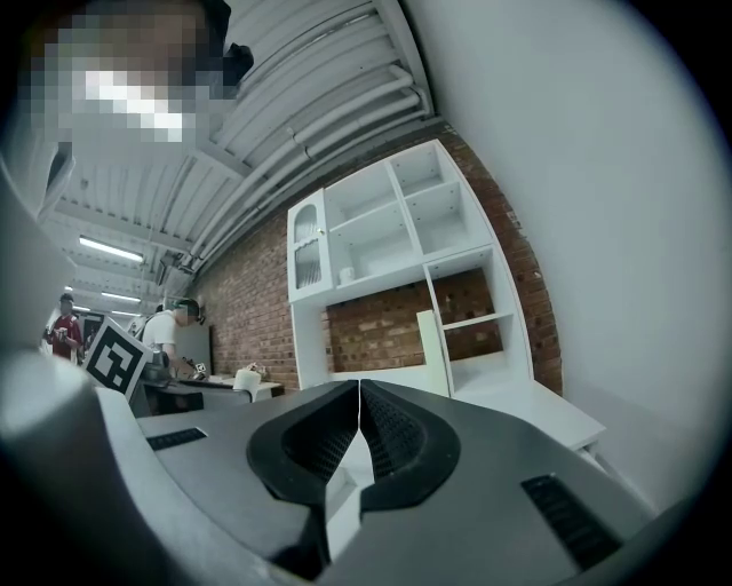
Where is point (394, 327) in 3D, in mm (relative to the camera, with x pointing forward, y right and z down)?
(940, 160, 188)

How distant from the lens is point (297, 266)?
2.938 ft

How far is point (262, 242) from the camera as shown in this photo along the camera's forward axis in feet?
5.289

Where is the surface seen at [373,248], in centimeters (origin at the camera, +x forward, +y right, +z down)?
(99.0, 4.8, -26.5)

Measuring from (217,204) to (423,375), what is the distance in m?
2.801

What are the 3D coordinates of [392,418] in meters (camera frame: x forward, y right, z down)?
(0.073, 0.013, 0.060)

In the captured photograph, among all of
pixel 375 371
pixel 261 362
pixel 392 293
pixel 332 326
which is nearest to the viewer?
pixel 375 371

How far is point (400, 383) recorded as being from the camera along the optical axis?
2.631 feet

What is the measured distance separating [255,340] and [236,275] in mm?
890

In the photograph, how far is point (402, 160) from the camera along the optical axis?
2.586ft

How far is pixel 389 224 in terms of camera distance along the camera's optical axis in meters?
0.877

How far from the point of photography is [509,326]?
52.9 centimetres

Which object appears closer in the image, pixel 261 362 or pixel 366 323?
pixel 366 323

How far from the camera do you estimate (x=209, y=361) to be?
1734mm

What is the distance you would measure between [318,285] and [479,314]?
0.804 meters

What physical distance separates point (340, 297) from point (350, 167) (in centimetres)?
116.6

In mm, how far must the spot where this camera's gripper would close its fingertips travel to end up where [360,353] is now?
939

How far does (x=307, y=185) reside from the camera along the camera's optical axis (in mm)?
1487

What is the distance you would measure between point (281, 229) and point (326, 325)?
41.71 inches

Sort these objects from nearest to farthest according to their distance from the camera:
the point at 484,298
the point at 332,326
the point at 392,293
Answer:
the point at 484,298
the point at 392,293
the point at 332,326

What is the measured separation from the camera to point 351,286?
30.71 inches

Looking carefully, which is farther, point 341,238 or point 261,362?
point 261,362

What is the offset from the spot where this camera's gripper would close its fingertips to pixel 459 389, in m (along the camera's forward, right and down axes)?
(0.432, 0.351, 0.296)

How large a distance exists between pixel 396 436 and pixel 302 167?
5.972 feet

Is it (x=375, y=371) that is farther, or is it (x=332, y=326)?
(x=332, y=326)

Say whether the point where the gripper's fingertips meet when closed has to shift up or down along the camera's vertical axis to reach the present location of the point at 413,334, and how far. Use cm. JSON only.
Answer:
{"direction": "down", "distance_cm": 16.5}

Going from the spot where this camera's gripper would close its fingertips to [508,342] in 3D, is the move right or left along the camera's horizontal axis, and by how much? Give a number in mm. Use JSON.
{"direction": "right", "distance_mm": 578}
